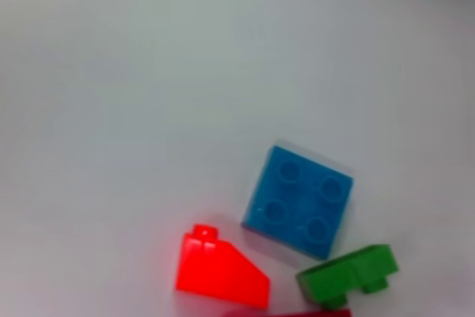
The bright red wedge — how wide is it in reality? Answer: 0.7 inches.
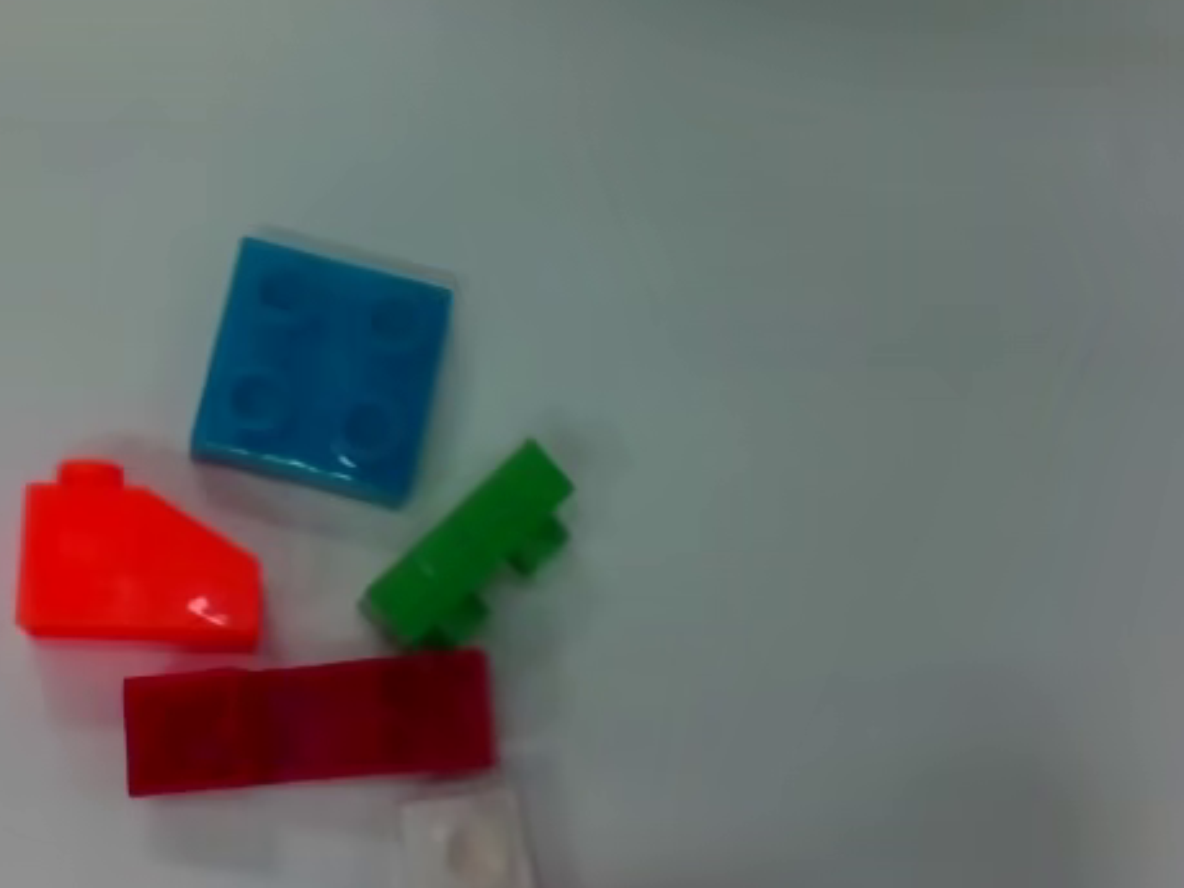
The blue block — how wide is it in reality? Answer: 1.3 inches.
